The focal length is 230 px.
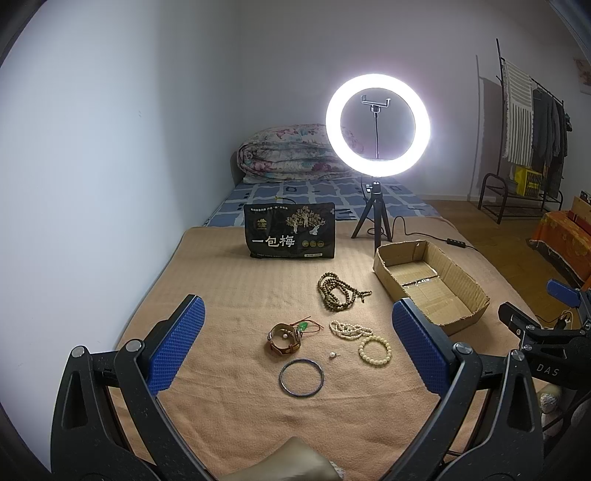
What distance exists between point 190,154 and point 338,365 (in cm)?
81.0

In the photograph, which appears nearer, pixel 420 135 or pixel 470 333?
pixel 470 333

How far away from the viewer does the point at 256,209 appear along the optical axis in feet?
1.865

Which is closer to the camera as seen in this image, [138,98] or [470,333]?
[470,333]

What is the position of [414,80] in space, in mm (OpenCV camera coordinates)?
(952, -1241, 1348)

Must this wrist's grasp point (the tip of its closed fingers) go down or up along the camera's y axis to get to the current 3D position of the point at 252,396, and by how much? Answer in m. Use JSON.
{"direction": "down", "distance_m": 0.211}

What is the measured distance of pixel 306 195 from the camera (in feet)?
3.564

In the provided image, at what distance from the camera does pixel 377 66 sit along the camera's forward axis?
1317 mm

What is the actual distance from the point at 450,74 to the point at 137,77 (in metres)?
2.205

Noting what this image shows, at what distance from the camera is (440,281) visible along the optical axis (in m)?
0.462

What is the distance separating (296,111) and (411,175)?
111.1cm

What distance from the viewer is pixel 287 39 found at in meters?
1.218

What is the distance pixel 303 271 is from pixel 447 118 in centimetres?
195.0

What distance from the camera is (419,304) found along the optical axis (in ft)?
1.345

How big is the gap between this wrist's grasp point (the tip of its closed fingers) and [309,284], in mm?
384

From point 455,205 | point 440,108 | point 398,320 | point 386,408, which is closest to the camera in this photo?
point 398,320

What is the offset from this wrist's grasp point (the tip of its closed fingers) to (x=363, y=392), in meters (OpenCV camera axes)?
(0.101, 0.203, 0.139)

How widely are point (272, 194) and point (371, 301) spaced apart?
808 millimetres

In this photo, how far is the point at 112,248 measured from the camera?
0.371 metres

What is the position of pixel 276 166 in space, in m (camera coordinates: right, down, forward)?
(-0.115, -0.383, 1.255)

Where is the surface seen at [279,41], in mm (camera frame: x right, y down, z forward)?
(-127, -1408, 1227)

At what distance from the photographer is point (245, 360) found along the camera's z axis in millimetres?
334

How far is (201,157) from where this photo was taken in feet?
2.772

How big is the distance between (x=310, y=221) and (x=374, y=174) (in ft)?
0.657

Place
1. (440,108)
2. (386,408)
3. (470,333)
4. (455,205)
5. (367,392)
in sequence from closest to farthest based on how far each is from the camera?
1. (386,408)
2. (367,392)
3. (470,333)
4. (440,108)
5. (455,205)

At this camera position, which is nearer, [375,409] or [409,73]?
[375,409]

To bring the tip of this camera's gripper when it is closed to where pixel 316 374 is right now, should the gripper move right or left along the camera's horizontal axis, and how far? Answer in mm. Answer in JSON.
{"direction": "right", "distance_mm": 32}
